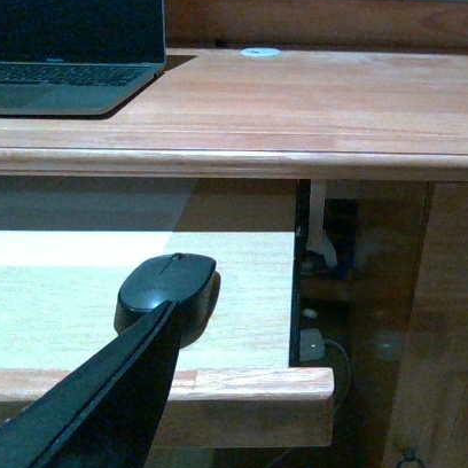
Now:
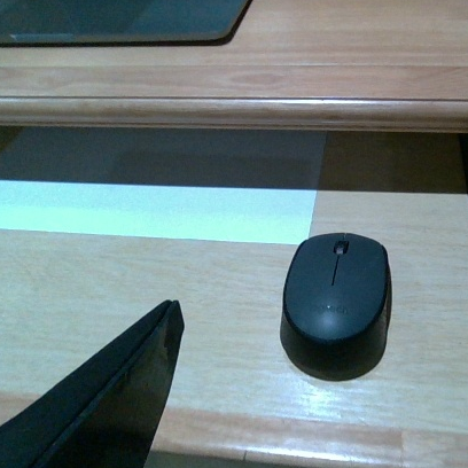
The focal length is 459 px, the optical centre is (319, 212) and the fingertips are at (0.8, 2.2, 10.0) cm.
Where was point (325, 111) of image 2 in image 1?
[173, 159]
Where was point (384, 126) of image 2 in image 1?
[219, 172]
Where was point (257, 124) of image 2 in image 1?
[119, 170]
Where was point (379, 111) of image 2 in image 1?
[213, 158]
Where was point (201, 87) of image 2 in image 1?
[75, 142]
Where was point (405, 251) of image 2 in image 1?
[235, 268]
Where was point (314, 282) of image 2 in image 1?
[146, 274]
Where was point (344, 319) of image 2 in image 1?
[165, 294]
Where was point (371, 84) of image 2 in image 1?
[210, 142]
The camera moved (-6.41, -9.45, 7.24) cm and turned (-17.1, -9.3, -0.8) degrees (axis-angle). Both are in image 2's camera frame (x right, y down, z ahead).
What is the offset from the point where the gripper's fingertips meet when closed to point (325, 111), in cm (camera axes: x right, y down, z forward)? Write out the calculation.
Same point in image 1: (173, 159)
Lens distortion: small
With the camera's turn undone = (173, 159) rotated by (17.1, 9.3, 0.8) degrees = (245, 14)
Disparity in y = 14 − 111 = -97 px
Pixels from centre = 14 − 212 = -198 px
Depth = (focal length × move down − pixels from centre × move ahead) ÷ disparity = (459 × (-9.45) − (-198) × 7.24) ÷ (-97) = (-4337.55 − (-1433.52)) ÷ (-97) = -2904.03 ÷ (-97) = 29.9 cm
Right of the camera = (x − centre x) × depth ÷ focal length = (325 − 319) × 29.9 ÷ 459 = 0.4 cm
Down from the camera = (y − centre y) × depth ÷ focal length = (111 − 212) × 29.9 ÷ 459 = -6.6 cm
From the fingertips = (right, down, depth) − fingertips = (0.4, -6.6, 29.9) − (0.8, 2.2, 10.0) = (-0.4, -8.8, 19.9) cm
Between the fingers? no
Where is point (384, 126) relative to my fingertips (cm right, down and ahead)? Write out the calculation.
Same point in image 1: (219, 172)
Lens distortion: small
With the camera's turn undone = (219, 172) rotated by (17.1, 9.3, 0.8) degrees = (293, 27)
Disparity in y = 27 − 126 = -99 px
Pixels from centre = 27 − 212 = -185 px
Depth = (focal length × move down − pixels from centre × move ahead) ÷ disparity = (459 × (-9.45) − (-185) × 7.24) ÷ (-99) = (-4337.55 − (-1339.4)) ÷ (-99) = -2998.15 ÷ (-99) = 30.3 cm
Right of the camera = (x − centre x) × depth ÷ focal length = (384 − 319) × 30.3 ÷ 459 = 4.3 cm
Down from the camera = (y − centre y) × depth ÷ focal length = (126 − 212) × 30.3 ÷ 459 = -5.7 cm
From the fingertips = (right, down, depth) − fingertips = (4.3, -5.7, 30.3) − (0.8, 2.2, 10.0) = (3.5, -7.9, 20.3) cm
Between the fingers? no
